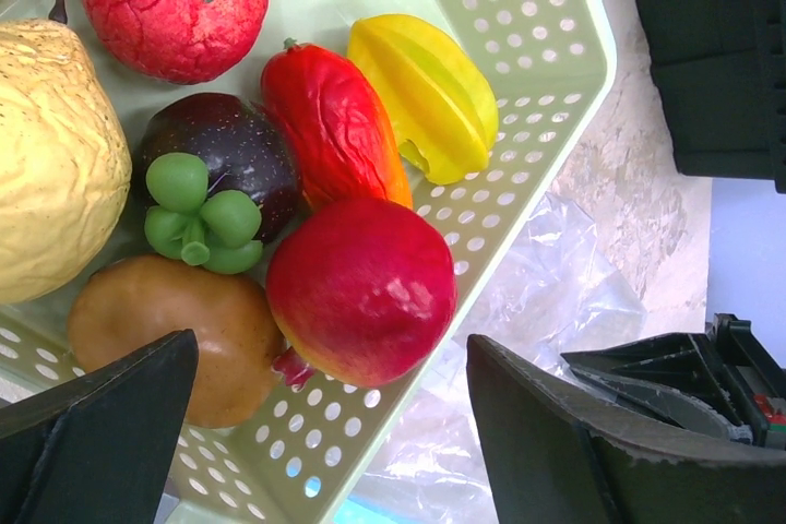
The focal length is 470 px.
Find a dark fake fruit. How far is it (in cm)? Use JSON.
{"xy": [210, 126], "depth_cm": 15.9}
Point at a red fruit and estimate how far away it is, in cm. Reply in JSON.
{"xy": [361, 281], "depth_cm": 16.4}
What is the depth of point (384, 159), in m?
0.205
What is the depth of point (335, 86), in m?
0.194
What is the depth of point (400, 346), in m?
0.167
